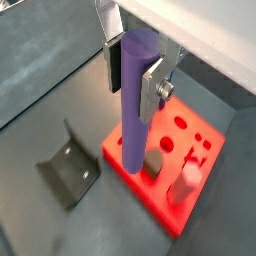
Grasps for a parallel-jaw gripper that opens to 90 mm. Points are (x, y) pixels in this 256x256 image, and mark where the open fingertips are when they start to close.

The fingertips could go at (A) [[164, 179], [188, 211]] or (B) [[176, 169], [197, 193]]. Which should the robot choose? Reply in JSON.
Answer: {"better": "B", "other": "slips"}

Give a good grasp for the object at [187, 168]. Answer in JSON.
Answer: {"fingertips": [[174, 167], [198, 198]]}

